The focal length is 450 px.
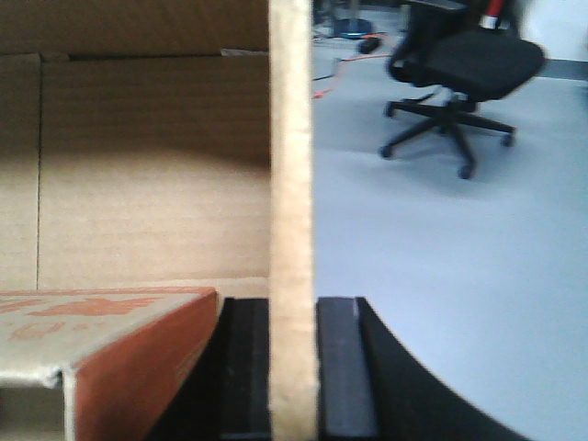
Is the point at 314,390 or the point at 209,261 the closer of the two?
the point at 314,390

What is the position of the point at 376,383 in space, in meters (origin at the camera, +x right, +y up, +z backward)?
(0.014, -0.029, -0.076)

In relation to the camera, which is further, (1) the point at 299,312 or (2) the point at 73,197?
(2) the point at 73,197

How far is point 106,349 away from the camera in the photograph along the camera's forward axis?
0.136 meters

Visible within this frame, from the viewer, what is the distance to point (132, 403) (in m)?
0.149

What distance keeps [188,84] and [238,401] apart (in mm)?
226

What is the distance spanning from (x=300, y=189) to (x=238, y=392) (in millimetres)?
39

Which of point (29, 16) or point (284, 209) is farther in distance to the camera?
point (29, 16)

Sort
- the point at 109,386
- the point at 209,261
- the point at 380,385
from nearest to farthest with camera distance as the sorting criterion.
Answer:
the point at 380,385, the point at 109,386, the point at 209,261

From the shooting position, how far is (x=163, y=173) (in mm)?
261

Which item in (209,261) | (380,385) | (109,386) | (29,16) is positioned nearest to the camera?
(380,385)

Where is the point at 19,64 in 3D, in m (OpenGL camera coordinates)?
(-0.166, 0.086, -0.278)

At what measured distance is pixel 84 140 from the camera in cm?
26.7

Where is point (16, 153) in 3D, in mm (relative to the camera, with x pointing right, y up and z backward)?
(-164, 31, -271)

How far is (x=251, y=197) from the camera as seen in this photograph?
0.260m

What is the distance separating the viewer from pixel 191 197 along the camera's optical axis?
0.851 feet

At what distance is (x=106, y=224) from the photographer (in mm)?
260

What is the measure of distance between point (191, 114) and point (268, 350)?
0.670 ft

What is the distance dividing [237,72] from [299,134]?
0.189m

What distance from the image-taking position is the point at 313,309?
8.8cm

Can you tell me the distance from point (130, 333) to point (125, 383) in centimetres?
1.6

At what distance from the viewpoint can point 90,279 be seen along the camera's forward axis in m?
0.253

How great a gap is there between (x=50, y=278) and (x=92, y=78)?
119 mm
